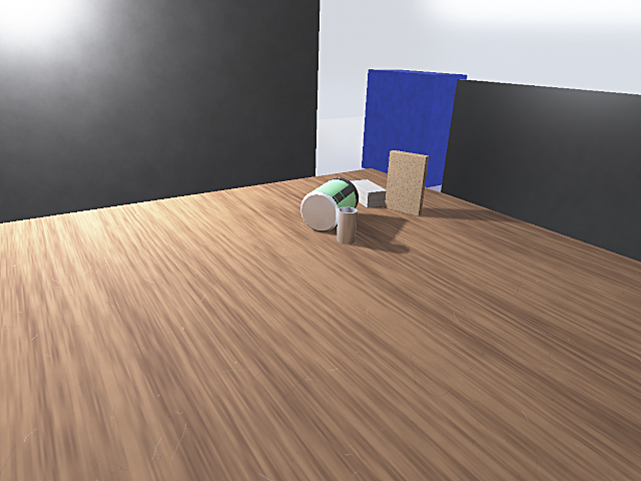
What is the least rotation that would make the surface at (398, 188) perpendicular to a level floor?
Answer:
Approx. 0 deg.
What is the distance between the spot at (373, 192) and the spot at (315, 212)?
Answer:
Approx. 18.2 cm.
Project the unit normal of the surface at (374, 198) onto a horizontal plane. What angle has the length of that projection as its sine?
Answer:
Approx. 90 deg.
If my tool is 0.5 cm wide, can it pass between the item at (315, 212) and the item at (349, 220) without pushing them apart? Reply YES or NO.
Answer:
YES.
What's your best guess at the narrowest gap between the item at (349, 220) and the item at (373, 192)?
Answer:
Approx. 16.2 cm.
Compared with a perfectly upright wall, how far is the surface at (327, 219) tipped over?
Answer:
Approx. 0 deg.
